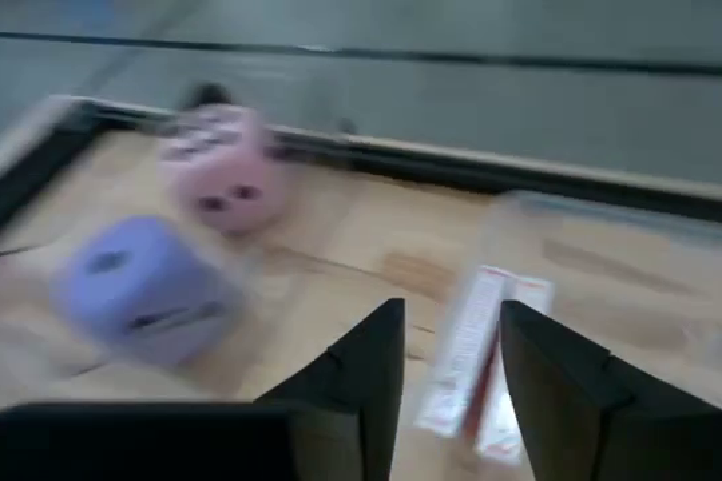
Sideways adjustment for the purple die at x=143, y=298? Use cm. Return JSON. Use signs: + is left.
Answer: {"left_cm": 17.9}
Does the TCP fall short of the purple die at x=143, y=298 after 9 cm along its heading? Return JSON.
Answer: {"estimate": true}
